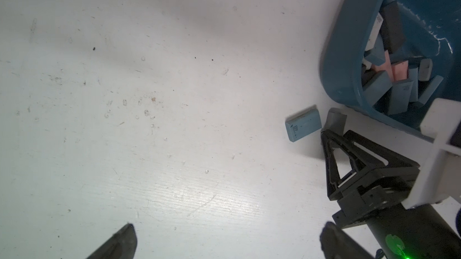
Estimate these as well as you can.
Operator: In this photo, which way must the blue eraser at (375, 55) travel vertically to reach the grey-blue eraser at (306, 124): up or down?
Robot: down
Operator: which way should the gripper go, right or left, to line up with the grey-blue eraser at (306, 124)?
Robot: right
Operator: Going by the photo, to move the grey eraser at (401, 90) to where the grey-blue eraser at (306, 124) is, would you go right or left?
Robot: left
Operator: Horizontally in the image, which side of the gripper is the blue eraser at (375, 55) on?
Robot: right
